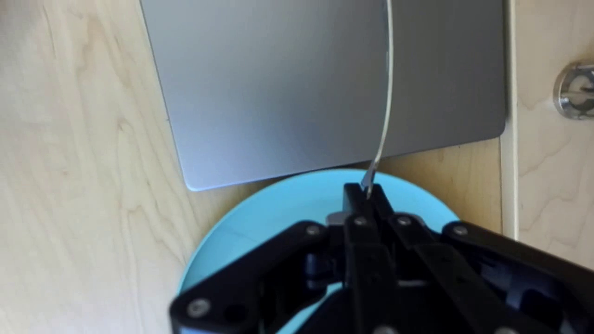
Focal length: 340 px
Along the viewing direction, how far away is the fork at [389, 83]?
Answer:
Somewhere near 9.8 inches.
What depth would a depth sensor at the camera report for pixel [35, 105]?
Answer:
It's roughly 9.5 inches from the lens.
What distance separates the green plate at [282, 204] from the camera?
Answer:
Depth: 10.3 inches.
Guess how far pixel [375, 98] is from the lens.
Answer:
9.9 inches.
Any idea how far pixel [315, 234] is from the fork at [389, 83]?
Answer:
Somewhere around 6.5 inches.
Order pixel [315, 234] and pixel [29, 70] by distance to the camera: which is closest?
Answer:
The nearer one is pixel [315, 234].
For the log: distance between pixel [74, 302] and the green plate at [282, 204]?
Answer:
Around 7.4 inches.
